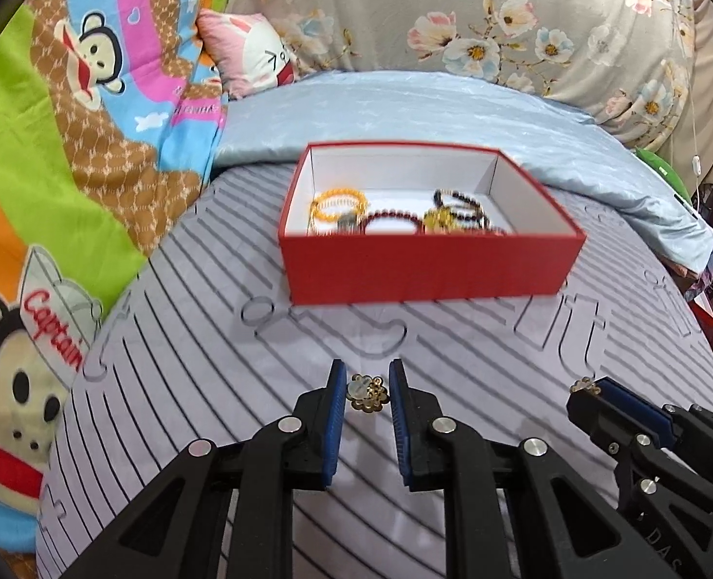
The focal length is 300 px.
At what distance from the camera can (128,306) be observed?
219 mm

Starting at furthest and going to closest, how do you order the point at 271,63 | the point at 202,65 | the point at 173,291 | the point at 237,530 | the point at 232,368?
the point at 271,63, the point at 202,65, the point at 173,291, the point at 232,368, the point at 237,530

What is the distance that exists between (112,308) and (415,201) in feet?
1.140

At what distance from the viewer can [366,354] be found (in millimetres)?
194

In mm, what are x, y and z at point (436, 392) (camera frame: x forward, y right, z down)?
(174, 50, 65)

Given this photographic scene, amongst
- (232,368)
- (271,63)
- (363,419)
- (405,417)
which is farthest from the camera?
(271,63)

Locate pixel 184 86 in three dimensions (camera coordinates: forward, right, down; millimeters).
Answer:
(443, -366, -425)

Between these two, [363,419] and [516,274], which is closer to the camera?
[363,419]

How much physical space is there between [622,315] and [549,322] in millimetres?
102

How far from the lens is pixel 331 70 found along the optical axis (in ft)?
3.031

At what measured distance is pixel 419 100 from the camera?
2.047ft

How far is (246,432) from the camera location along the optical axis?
0.156 metres

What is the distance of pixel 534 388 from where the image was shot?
170 mm

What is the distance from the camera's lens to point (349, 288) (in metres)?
0.211

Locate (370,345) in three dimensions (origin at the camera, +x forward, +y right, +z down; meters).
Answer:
(0.199, 0.009, 0.037)

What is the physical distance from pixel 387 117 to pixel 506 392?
48.9cm

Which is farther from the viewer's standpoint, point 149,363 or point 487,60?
point 487,60

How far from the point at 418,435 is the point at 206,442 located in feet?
0.197

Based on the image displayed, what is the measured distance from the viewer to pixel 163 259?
26.3 centimetres

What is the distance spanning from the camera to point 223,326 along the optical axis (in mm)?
208

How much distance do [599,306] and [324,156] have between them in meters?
0.330

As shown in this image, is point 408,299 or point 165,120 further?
point 165,120

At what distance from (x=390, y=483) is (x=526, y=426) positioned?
0.302ft
